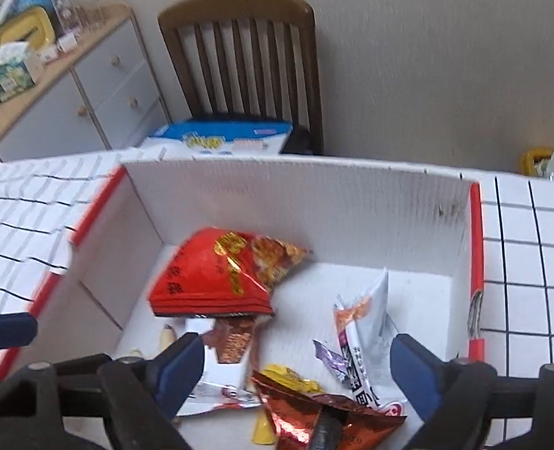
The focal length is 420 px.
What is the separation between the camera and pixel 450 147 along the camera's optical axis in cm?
111.3

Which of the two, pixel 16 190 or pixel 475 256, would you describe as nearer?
pixel 475 256

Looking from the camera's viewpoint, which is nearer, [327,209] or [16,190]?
[327,209]

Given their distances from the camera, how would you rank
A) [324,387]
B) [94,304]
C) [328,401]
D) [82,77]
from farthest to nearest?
1. [82,77]
2. [94,304]
3. [324,387]
4. [328,401]

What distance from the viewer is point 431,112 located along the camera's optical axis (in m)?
1.05

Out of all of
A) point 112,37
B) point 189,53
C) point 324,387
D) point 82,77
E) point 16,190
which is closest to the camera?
point 324,387

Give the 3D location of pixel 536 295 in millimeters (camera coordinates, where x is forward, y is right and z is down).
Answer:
(289, 210, 56)

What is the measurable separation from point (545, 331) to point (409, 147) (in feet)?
3.12

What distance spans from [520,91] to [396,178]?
919 millimetres

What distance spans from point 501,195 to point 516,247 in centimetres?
6.5

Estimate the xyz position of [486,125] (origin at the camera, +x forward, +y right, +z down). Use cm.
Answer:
(102.9, 57.3, -28.2)

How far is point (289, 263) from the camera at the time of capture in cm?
32.5

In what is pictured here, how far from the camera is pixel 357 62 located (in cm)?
99.6

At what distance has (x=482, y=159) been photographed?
1.11m

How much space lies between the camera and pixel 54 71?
779mm

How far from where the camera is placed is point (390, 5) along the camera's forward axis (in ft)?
2.82

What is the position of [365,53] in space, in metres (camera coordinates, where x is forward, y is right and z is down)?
(0.970, 0.217, -0.431)

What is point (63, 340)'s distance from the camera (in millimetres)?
266

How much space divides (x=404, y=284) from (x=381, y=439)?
14.8 cm

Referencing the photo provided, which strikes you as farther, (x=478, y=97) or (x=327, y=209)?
(x=478, y=97)

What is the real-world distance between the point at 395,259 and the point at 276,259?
9.3cm

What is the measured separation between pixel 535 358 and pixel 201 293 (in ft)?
0.83

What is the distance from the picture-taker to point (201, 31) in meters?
1.00
